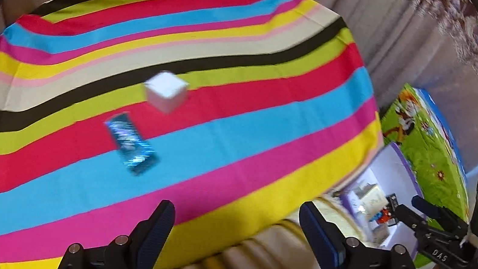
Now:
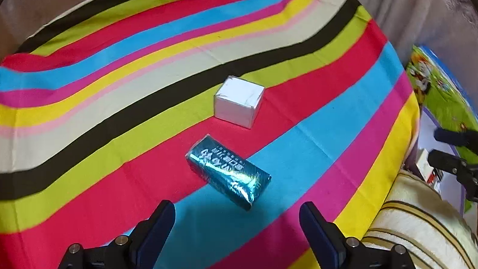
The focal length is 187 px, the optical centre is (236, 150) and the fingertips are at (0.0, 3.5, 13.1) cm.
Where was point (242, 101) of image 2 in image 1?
[161, 91]
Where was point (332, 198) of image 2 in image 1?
[215, 193]
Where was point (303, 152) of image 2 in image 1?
[205, 146]
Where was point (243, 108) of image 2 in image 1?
[161, 97]
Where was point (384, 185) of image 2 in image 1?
[291, 200]
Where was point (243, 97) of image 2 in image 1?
[164, 88]
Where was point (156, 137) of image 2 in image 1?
[100, 108]
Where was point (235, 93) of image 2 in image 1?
[160, 85]
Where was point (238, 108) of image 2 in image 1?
[158, 96]
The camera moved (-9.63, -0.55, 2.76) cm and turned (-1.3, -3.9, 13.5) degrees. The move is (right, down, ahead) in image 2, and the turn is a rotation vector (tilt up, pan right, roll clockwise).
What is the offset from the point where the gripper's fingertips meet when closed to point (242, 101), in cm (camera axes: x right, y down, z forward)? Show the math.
Same point in image 1: (161, 91)
Lens distortion: too large to triangulate
Depth ≈ 17.9 cm
Right of the camera ≈ 0.6 cm
Down from the camera ≈ -4.9 cm
From the fingertips = (right, down, depth) − fingertips = (0.6, -4.9, 17.9) − (0.0, 3.5, 13.1) = (0.6, -8.4, 4.8) cm
Between the fingers? no
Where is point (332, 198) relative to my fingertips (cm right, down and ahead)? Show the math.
Same point in image 1: (215, 193)
Lens distortion: too large to triangulate
Depth ≈ 16.7 cm
Right of the camera ≈ 9.8 cm
Down from the camera ≈ 4.9 cm
From the fingertips = (right, down, depth) − fingertips = (9.8, 4.9, 16.7) − (0.0, 3.5, 13.1) = (9.8, 1.4, 3.6) cm
Between the fingers? no
